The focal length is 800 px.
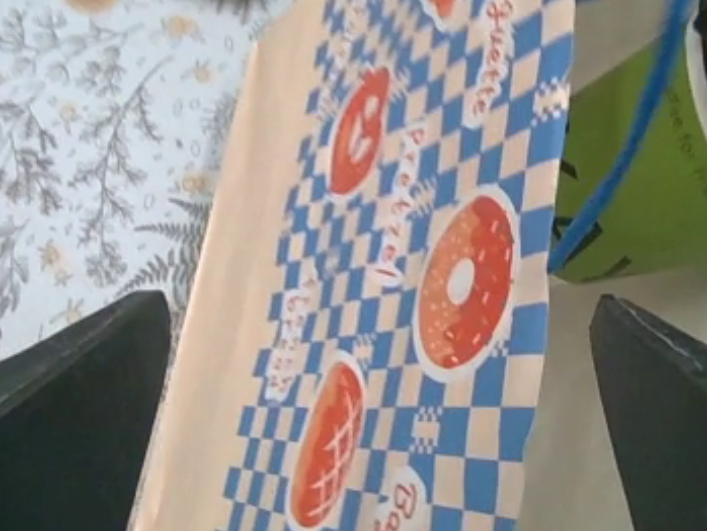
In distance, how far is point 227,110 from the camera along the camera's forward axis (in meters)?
0.52

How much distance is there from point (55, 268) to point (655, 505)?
1.430 ft

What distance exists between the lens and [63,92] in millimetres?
521

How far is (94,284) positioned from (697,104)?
0.38m

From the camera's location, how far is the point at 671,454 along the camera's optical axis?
0.11m

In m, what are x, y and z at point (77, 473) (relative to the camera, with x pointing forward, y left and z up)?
(0.112, 0.038, -0.028)

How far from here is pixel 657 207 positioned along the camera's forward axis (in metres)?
0.24

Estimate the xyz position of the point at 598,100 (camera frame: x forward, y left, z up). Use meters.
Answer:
(0.246, -0.078, 0.052)

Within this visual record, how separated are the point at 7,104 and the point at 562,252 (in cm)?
39.8

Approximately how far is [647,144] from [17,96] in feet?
1.40

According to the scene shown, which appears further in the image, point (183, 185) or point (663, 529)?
point (183, 185)

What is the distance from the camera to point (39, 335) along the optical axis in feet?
1.57

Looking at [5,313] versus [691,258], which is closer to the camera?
[691,258]

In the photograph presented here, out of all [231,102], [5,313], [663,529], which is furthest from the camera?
[231,102]

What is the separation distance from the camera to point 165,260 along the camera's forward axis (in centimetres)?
49.4

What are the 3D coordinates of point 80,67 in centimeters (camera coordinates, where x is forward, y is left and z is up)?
(52.7, 18.1, 13.1)

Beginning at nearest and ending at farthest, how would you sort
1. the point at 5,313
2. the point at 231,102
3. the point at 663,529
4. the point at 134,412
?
the point at 663,529 < the point at 134,412 < the point at 5,313 < the point at 231,102

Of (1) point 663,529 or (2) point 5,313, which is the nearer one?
(1) point 663,529

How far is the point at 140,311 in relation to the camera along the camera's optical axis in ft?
0.46

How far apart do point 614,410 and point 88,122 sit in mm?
453

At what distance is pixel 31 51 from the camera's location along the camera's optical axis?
52.8 centimetres

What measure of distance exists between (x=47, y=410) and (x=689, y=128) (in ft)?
0.61

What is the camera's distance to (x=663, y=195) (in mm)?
235
